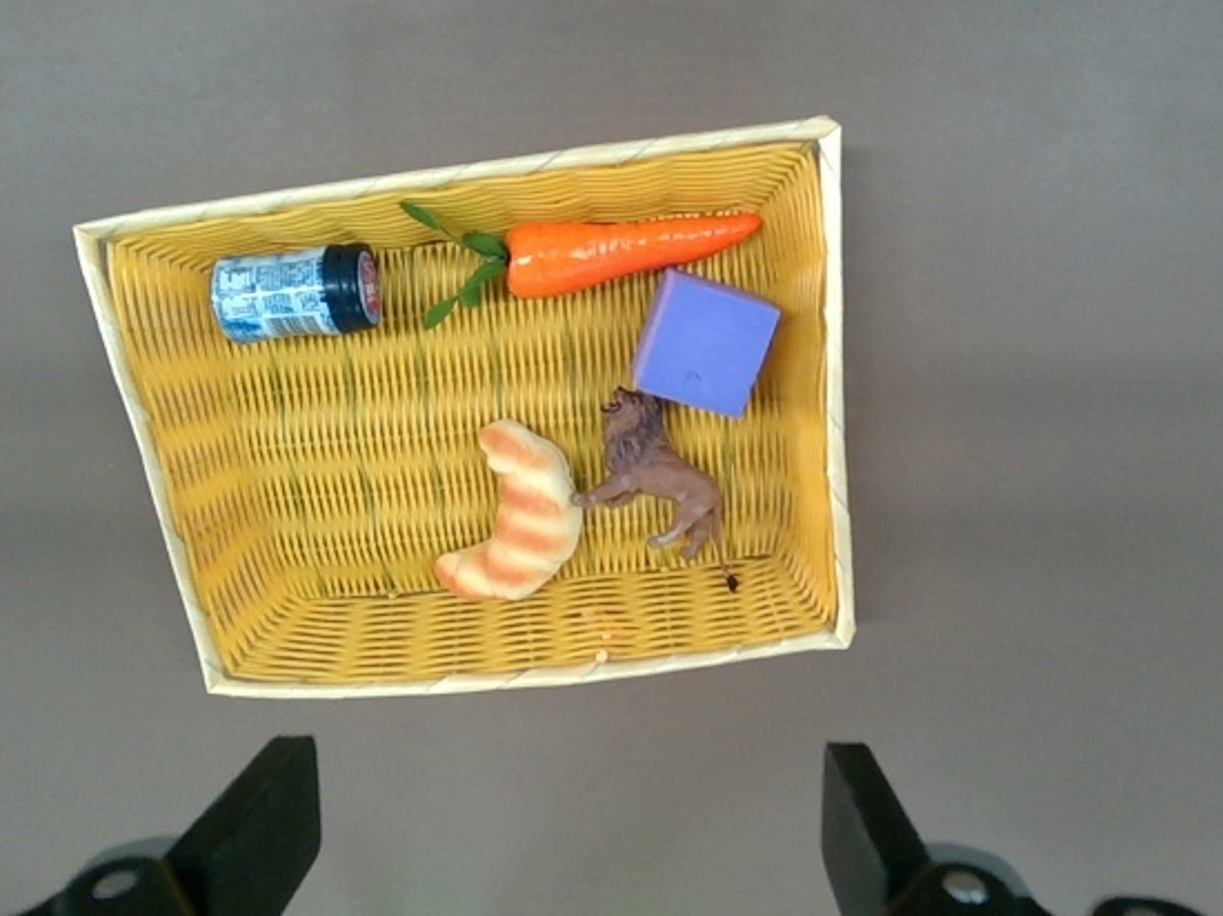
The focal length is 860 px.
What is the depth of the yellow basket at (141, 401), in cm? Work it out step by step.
Physical size ≈ 38.2 cm
Edges: (147, 473), (842, 380)
Size in pixels = √((842 − 147)² + (473 − 380)²) = 701 px
Depth = focal length × physical size ÷ size in pixels = 860 × 38.2 ÷ 701 = 46.9 cm
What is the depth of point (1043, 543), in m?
0.54
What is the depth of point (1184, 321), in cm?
50.2
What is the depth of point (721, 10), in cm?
46.3
